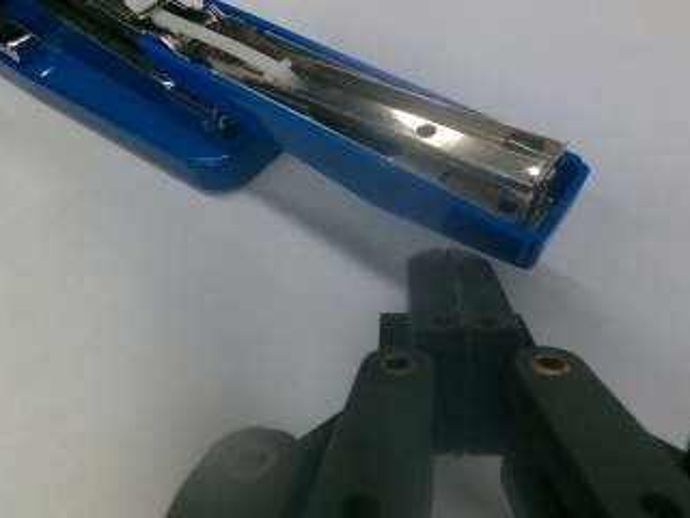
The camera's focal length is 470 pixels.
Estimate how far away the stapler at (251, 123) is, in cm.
12.6
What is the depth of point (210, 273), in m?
0.121
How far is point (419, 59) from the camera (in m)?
0.167
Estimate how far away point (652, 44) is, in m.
0.172
